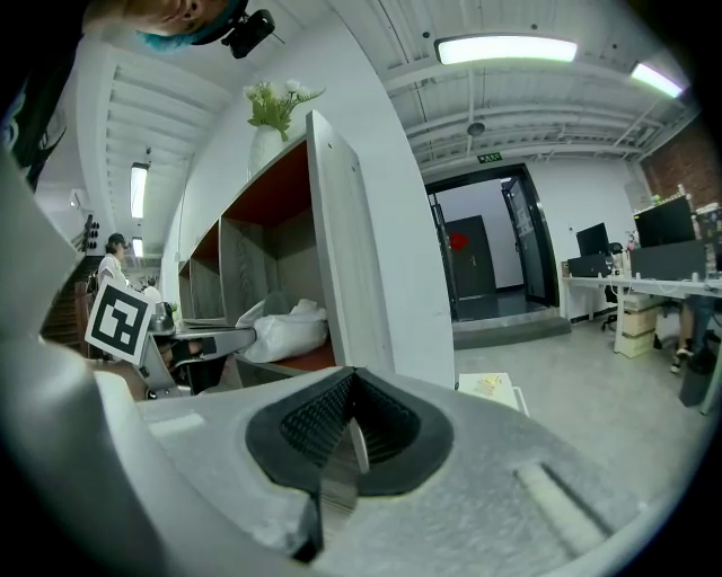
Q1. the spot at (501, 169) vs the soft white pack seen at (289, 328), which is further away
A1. The spot at (501, 169).

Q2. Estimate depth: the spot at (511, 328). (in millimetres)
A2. About 2060 mm.

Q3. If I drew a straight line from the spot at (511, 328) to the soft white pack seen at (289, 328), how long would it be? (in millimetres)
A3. About 3074 mm.

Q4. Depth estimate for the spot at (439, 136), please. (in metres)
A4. About 1.564 m.

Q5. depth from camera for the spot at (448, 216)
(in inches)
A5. About 120.9 in.

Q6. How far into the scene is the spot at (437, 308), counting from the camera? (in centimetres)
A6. About 23.0 cm.

